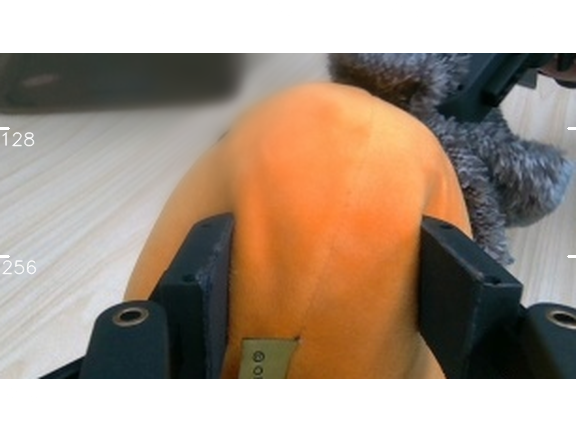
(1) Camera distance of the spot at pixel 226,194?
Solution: 9 centimeters
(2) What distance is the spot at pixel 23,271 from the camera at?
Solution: 21 centimeters
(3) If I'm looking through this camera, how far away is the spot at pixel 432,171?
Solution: 9 centimeters
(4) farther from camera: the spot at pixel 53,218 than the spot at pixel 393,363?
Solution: Yes
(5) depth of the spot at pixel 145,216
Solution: 24 centimeters
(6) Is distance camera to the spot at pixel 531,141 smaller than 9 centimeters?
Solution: No
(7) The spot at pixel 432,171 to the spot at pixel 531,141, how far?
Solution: 7 centimeters
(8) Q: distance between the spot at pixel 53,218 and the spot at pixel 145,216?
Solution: 5 centimeters
